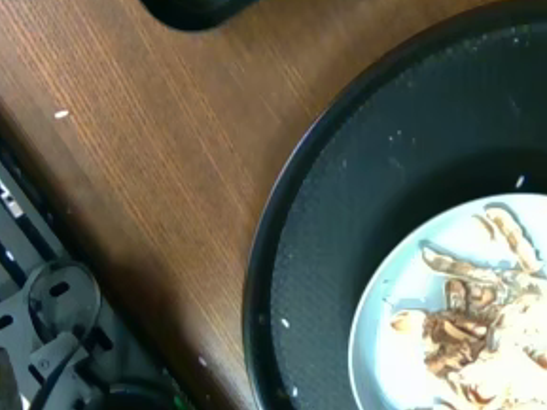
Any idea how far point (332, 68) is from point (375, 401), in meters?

0.203 meters

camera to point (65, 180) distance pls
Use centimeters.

34.7 centimeters

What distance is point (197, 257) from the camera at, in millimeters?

361 millimeters

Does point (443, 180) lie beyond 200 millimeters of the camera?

yes

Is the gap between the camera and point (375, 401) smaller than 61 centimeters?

yes

